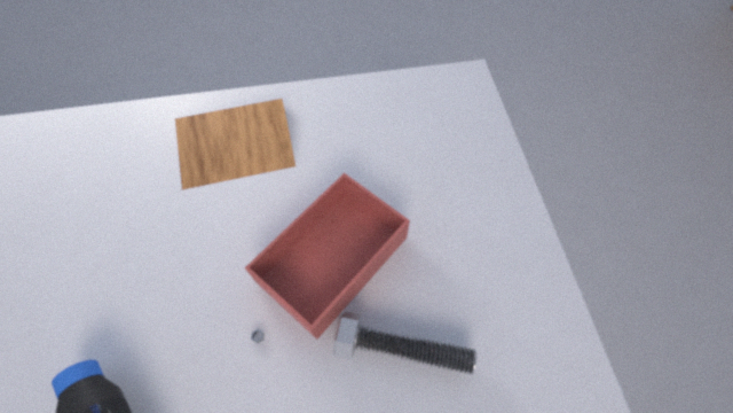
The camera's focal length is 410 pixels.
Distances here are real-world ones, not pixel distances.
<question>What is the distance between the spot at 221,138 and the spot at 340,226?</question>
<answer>16.3 centimeters</answer>
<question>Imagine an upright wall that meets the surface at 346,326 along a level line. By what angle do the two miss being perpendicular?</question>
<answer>2°</answer>
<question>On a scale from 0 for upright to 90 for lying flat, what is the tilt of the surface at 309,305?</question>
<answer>90°</answer>
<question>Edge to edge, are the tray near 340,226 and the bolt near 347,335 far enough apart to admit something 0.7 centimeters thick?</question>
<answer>no</answer>
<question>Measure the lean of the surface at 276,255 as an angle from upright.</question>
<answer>1°</answer>
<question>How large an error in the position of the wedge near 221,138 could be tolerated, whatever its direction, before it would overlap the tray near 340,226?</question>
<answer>6.1 centimeters</answer>
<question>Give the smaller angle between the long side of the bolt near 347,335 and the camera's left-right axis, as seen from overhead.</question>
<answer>12°</answer>
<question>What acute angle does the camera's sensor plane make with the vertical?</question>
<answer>61°</answer>
